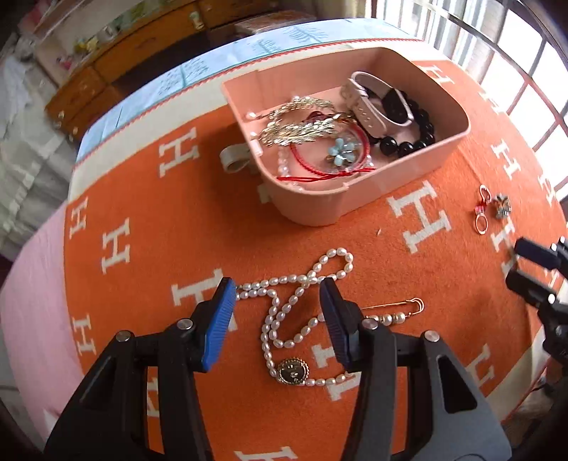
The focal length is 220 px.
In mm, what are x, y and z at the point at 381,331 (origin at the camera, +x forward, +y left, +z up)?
(69, -39, -40)

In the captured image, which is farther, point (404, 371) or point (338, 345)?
point (404, 371)

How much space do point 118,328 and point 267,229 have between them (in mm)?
172

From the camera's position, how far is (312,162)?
0.17m

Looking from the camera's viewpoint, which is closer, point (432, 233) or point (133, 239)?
point (432, 233)

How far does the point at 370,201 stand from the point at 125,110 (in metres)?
0.39

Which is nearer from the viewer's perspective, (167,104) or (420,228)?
(420,228)

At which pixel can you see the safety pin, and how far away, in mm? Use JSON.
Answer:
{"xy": [398, 312], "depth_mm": 124}

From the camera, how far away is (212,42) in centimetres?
71.8

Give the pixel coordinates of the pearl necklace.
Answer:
[285,308]

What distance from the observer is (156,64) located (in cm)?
73.5

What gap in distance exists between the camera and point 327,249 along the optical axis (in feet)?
0.48

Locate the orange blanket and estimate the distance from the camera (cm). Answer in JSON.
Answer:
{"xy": [149, 199], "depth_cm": 18.6}

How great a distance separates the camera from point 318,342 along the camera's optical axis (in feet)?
0.42

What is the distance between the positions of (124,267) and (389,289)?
22.4 cm

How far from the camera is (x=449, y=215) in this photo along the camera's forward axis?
13.8 cm

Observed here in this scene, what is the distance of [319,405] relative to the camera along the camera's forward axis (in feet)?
0.36

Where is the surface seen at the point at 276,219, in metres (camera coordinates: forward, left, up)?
(0.160, 0.001, 0.003)

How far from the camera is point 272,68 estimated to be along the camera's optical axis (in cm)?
15.5

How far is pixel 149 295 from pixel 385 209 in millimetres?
200
